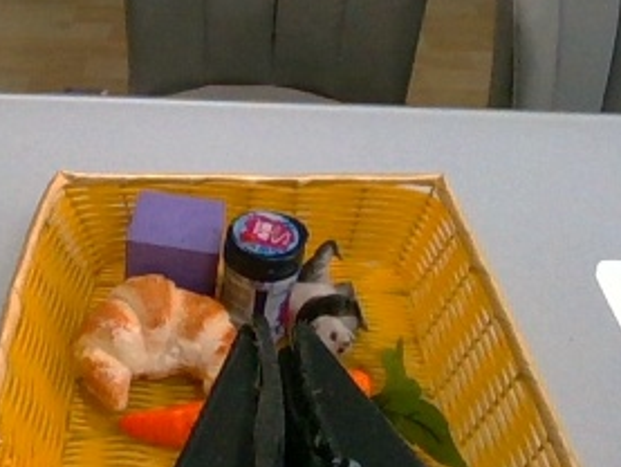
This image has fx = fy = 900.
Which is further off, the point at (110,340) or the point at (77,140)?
the point at (77,140)

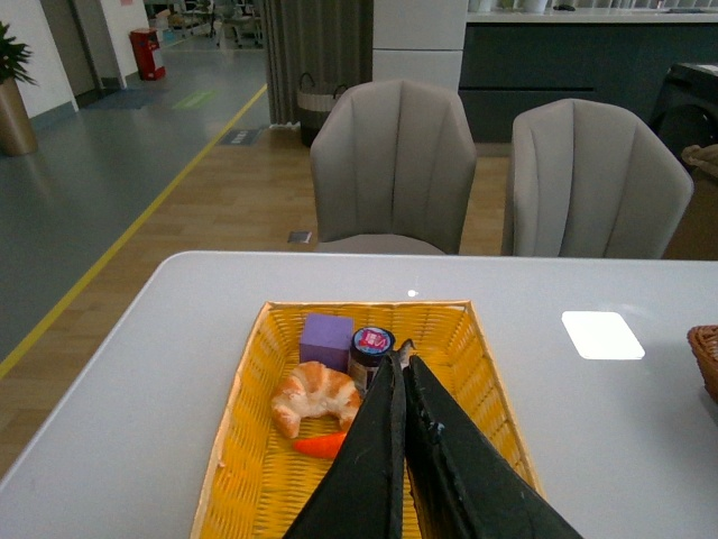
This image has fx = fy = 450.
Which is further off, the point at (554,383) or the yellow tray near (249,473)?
the point at (554,383)

